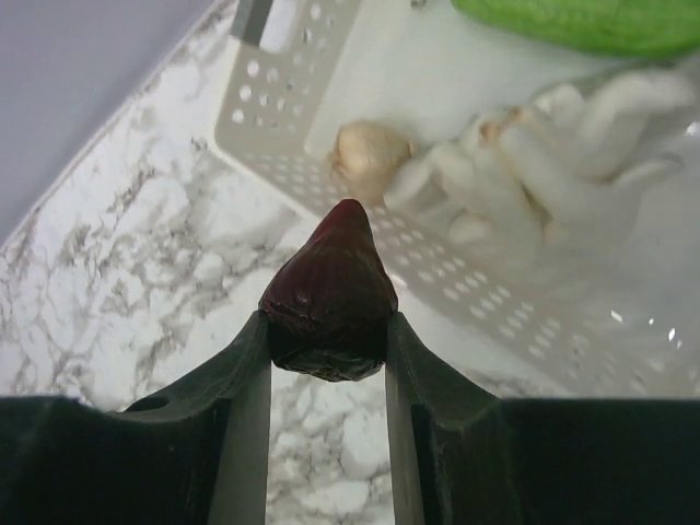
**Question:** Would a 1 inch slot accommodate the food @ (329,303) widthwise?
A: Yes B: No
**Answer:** B

